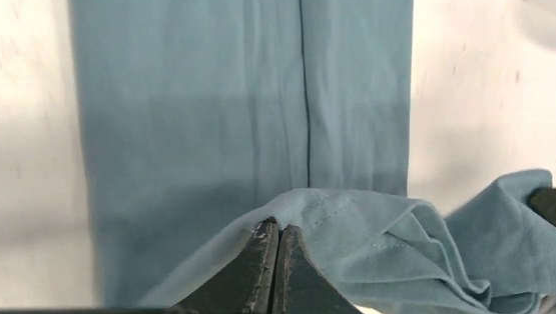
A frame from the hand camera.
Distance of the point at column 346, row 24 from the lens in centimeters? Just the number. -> 32
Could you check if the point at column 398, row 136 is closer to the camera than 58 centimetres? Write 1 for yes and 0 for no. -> 1
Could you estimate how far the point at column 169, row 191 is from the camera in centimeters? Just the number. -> 24
